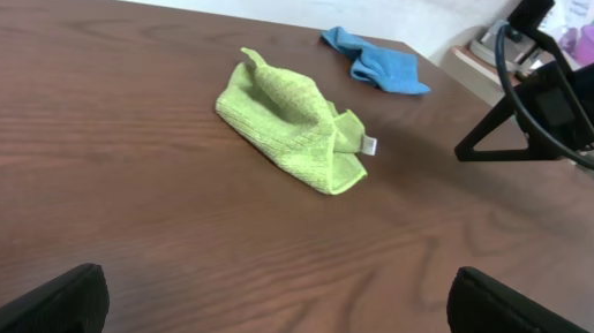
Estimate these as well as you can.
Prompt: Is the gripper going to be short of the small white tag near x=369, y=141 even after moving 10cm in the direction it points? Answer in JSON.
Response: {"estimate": true}

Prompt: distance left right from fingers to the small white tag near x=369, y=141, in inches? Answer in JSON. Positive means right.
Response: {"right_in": 4.5}

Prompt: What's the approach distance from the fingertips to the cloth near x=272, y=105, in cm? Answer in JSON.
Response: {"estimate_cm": 36.1}

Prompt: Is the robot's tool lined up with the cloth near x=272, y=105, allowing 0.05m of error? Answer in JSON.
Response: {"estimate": false}

